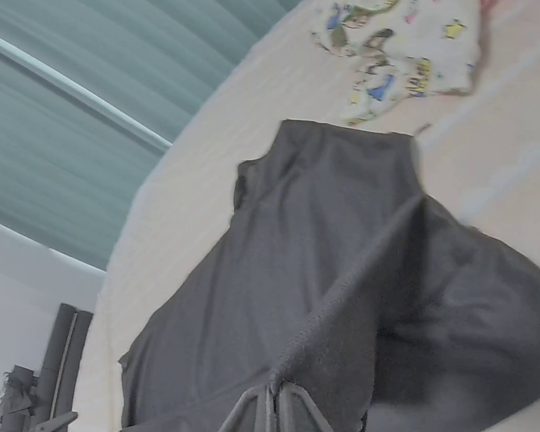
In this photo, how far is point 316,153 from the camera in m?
0.312

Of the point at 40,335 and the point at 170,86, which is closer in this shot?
the point at 170,86

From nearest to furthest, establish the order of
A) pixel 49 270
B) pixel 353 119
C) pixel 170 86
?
1. pixel 353 119
2. pixel 170 86
3. pixel 49 270

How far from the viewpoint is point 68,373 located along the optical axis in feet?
5.183

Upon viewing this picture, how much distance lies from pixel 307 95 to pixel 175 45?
4.167 ft

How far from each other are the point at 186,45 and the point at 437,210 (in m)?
1.580

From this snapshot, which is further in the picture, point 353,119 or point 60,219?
point 60,219

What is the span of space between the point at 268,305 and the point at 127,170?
71.94 inches

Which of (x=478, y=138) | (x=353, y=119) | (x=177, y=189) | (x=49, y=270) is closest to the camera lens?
(x=478, y=138)

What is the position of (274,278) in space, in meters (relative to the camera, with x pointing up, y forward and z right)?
(-0.064, 0.272, 0.005)

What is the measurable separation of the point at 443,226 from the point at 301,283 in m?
0.132

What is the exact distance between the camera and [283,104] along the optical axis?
0.497 metres

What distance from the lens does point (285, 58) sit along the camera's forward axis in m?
0.642

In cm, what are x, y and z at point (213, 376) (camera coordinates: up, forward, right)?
(-17.7, 26.4, -6.3)

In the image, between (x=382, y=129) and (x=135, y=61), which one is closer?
(x=382, y=129)

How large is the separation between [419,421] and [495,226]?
0.131 m

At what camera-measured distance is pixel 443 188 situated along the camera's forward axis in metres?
0.189

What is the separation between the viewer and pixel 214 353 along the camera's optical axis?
282 mm

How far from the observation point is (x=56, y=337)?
169.1 centimetres

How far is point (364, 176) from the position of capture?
245 millimetres

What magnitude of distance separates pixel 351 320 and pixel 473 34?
10.42 inches

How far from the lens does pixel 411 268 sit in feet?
0.496

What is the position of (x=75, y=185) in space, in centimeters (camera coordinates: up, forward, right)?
(25.6, 172.5, -143.1)
